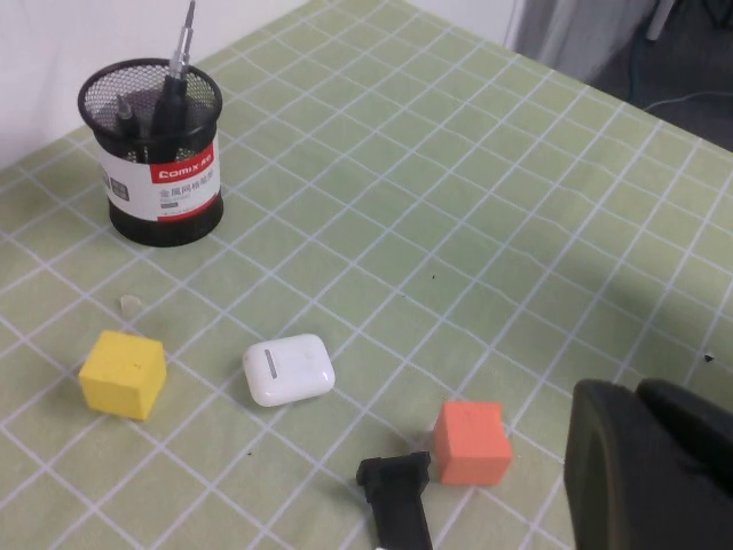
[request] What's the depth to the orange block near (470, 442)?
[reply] 40.3 centimeters
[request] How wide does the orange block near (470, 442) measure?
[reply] 4.8 centimeters
